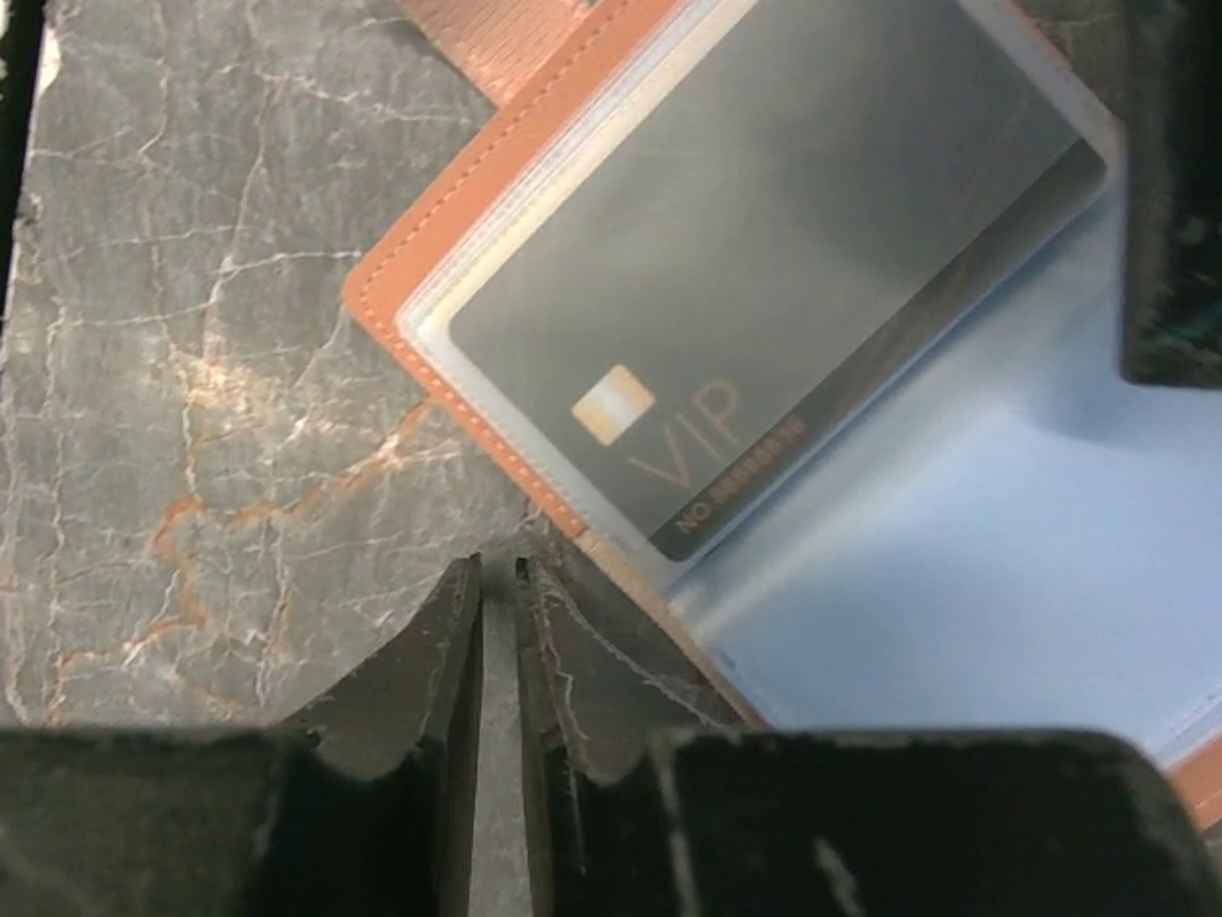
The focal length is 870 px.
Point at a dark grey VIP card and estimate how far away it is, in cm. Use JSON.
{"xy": [855, 167], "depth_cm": 12.6}
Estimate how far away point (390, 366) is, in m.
0.153
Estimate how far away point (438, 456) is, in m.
0.155
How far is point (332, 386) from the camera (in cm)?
15.5
